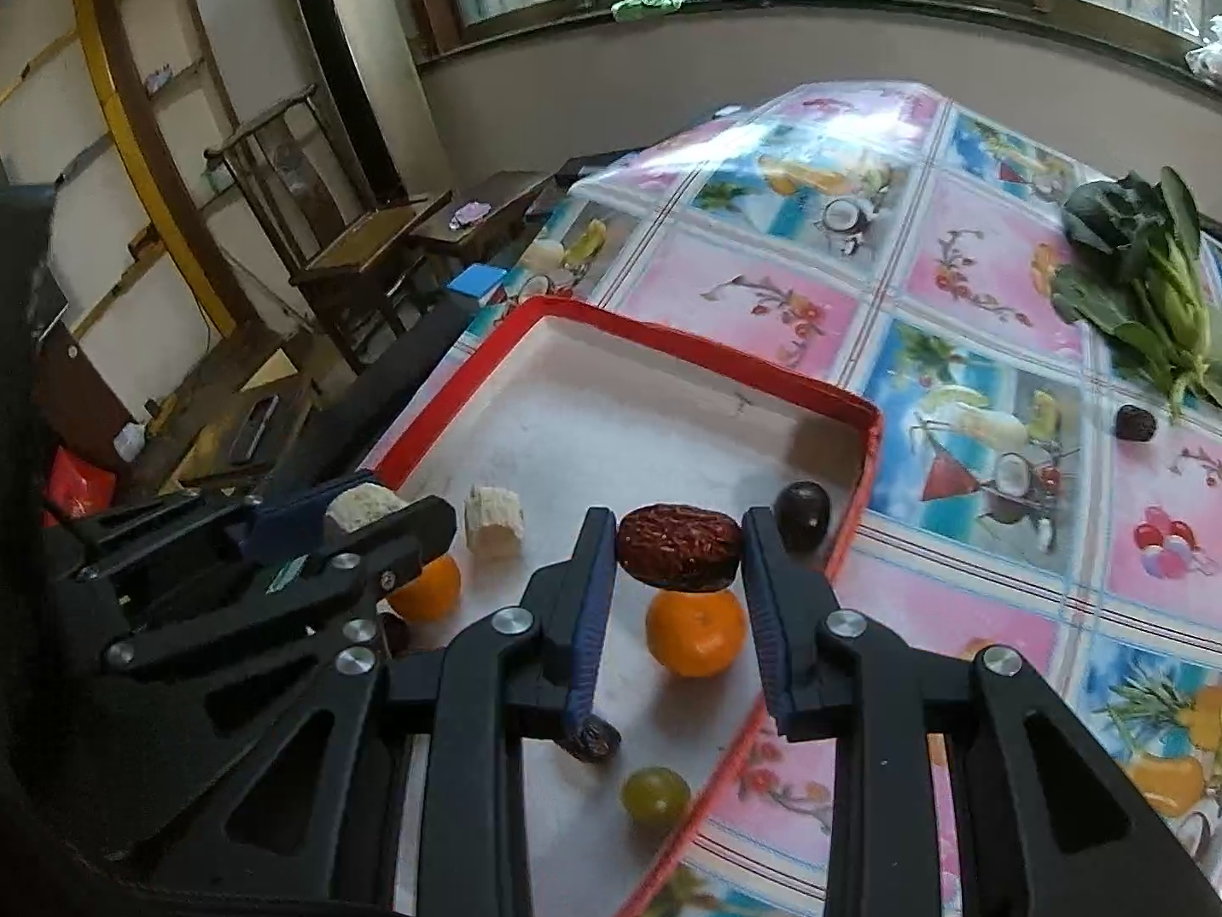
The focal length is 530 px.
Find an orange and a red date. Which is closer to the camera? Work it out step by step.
Orange: at (432, 595), depth ≈ 18.2 cm
Red date: at (678, 548), depth ≈ 10.9 cm
Compare the depths: 10.9 < 18.2
Closer: red date
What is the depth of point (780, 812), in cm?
13.3
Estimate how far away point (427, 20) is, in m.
1.323
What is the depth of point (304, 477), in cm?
27.0
